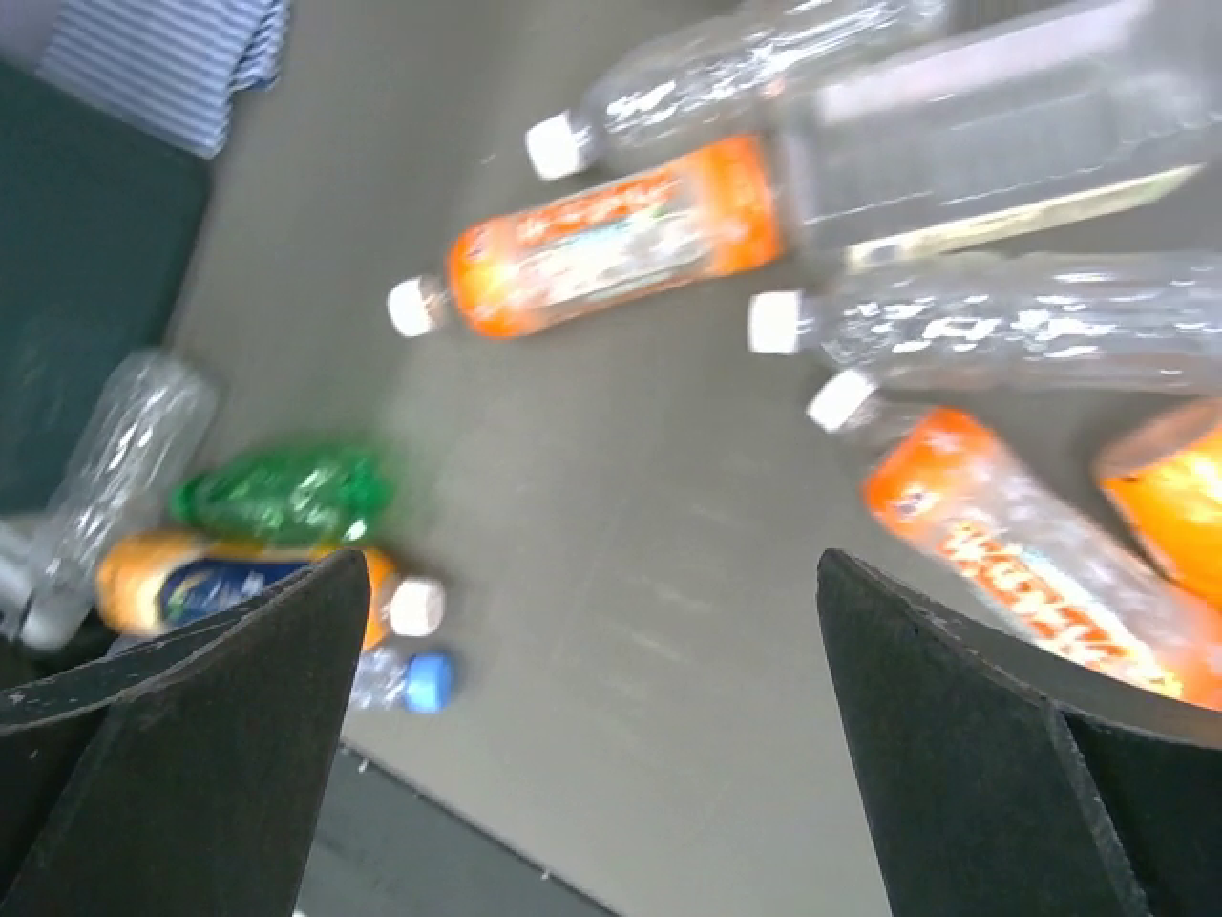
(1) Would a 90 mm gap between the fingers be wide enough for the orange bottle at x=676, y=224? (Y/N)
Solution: Y.
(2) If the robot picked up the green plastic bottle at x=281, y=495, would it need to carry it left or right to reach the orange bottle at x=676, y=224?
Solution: Right.
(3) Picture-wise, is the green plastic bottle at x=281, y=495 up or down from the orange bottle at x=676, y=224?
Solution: Down.
